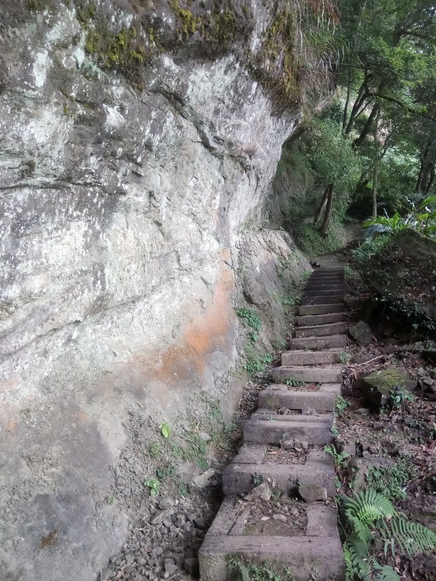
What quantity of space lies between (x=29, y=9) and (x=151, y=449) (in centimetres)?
343

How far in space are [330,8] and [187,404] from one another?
6.50m

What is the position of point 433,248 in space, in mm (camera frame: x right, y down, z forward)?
(3180, -614, 6054)

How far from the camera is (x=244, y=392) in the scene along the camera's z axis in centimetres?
530

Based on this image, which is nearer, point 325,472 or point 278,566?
point 278,566

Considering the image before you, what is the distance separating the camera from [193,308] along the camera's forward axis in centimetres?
510

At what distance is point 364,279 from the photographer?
734 centimetres

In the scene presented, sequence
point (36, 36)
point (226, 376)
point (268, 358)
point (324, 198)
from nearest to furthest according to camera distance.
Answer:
point (36, 36) < point (226, 376) < point (268, 358) < point (324, 198)

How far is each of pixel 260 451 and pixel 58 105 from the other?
11.3ft

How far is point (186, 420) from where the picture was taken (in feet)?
14.0

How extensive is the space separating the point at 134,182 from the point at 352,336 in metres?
4.13

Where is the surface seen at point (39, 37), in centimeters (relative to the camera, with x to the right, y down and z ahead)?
(-112, -159, 260)

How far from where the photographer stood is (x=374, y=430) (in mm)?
4253

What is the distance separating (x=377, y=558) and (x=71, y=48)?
13.8ft

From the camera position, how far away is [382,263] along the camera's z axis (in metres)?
6.54

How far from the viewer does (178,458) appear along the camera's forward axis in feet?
12.8

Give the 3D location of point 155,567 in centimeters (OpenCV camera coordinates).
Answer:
(-46, 205, 305)

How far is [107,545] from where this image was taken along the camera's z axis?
10.2 feet

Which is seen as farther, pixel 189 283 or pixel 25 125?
pixel 189 283

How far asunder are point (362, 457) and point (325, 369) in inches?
63.7

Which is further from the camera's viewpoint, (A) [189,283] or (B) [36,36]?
(A) [189,283]

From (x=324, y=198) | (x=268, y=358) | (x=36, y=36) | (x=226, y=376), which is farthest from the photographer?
(x=324, y=198)

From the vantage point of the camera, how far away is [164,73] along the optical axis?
374 cm
